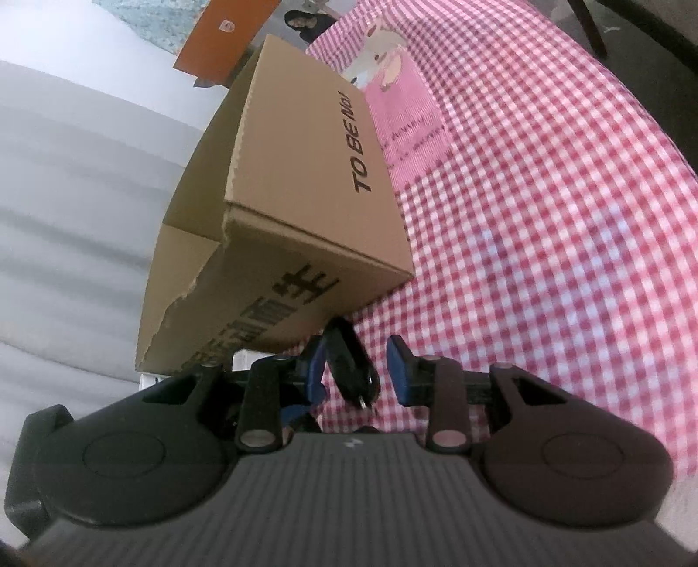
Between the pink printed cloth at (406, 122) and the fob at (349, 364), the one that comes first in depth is the fob.
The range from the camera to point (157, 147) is 53.4 in.
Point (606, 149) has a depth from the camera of 4.1 in.
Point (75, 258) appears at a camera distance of 40.3 in.
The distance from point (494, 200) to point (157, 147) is 67.8 in.
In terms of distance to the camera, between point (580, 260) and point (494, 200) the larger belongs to point (494, 200).
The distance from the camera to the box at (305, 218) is 5.1 in.
